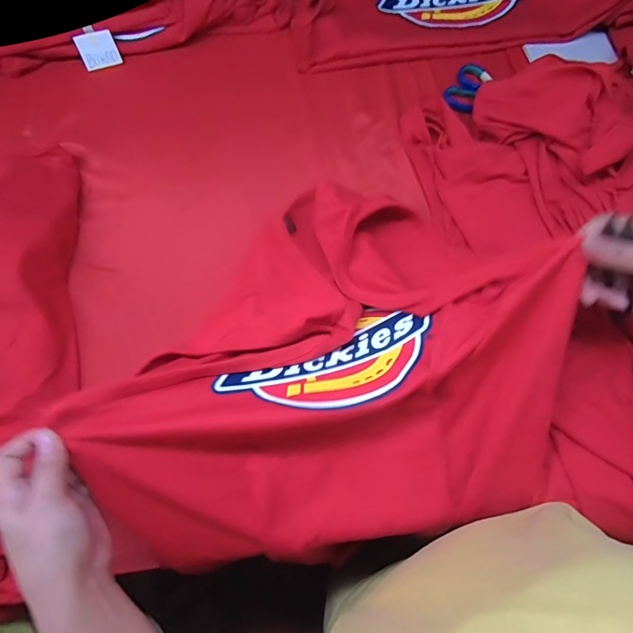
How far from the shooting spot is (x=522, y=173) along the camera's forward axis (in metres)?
0.435

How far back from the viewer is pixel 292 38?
568mm

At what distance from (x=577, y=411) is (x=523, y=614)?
0.233m

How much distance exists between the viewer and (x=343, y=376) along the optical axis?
372 millimetres

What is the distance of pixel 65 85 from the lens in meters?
0.575

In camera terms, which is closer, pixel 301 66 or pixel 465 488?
pixel 465 488

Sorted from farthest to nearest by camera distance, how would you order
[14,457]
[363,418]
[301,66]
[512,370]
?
1. [301,66]
2. [363,418]
3. [512,370]
4. [14,457]

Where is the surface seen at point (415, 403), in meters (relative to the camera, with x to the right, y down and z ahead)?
(0.099, 0.087, 0.380)

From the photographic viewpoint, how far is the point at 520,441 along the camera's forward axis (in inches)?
14.13

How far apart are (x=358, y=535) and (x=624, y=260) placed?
1.137 feet

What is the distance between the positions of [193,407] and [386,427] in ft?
0.630

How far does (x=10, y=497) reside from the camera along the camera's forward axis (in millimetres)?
270

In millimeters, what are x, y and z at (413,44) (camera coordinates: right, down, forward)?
(144, -402, 565)

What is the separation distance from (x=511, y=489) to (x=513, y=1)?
0.689 m

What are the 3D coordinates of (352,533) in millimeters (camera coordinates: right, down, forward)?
(37, 222, 388)

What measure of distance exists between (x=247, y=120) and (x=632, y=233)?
0.484 meters

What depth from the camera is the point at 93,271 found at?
472 mm

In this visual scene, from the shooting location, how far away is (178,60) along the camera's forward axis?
579 mm

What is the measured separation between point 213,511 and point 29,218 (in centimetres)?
39.2

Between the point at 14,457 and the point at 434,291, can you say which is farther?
the point at 434,291

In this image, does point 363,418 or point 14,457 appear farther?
point 363,418

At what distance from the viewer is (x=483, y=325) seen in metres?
0.346

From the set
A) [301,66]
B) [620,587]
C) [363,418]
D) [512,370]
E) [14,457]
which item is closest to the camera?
[620,587]
